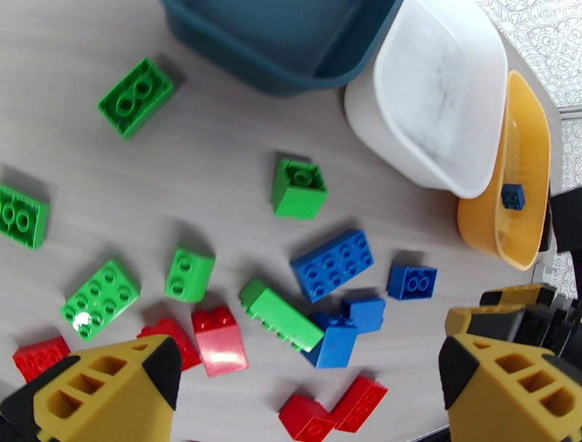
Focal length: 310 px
The white plastic tub seen at 425,106 gets reached by a sideways scan starting at the image centre if the scan goes which way, left or right? Answer in JSON.

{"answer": "right"}

Someone sharing the camera's viewpoint is told to glance toward the white plastic tub seen at 425,106. With 12 o'clock straight ahead, should they glance nearer 9 o'clock or 3 o'clock? Answer in JSON.

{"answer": "3 o'clock"}

To centre the yellow plastic tub seen at 505,233 in a zoomed-in view, which direction should the view window pan, right or left? Answer in JSON.

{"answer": "right"}

